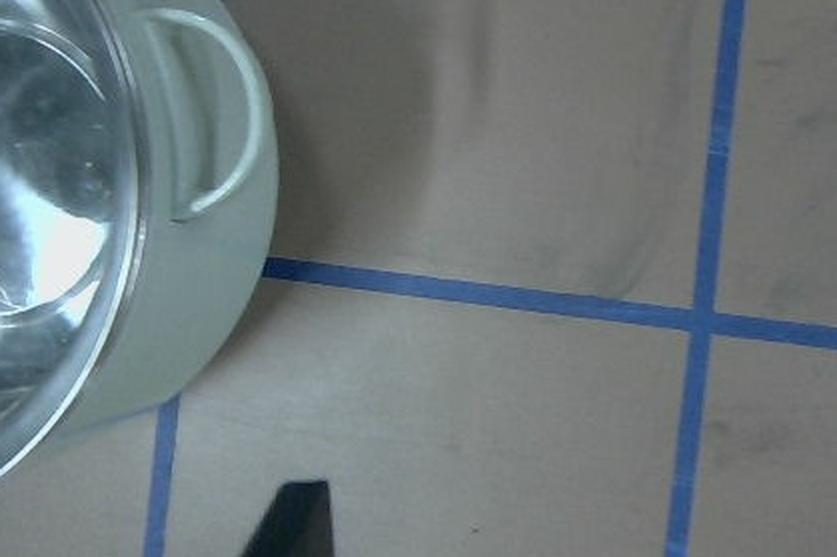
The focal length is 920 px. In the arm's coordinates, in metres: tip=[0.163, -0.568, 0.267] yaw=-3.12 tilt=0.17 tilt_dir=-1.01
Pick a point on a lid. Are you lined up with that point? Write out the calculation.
Lid: pixel (16, 152)
Spot straight below the gripper: (618, 311)
Gap right in the picture ≈ -0.257 m
Gap up in the picture ≈ 0.075 m
Picture right, in the arm's axes = (cos(yaw), sin(yaw)) = (cos(-3.12), sin(-3.12)) = (-1.000, -0.022)
Picture up, in the arm's axes = (-sin(yaw), cos(yaw)) = (0.022, -1.000)
Move = gap right × picture right + gap up × picture up = -0.257 × (-1.000, -0.022) + 0.075 × (0.022, -1.000) = (0.259, -0.069) m
New position = tip + move = (0.163, -0.568) + (0.259, -0.069) = (0.422, -0.637) m
Distance to move = √(0.259² + (-0.069)²) = 0.268 m
Lined up (within 0.02 m)? 0.268 ≥ 0.02, so no
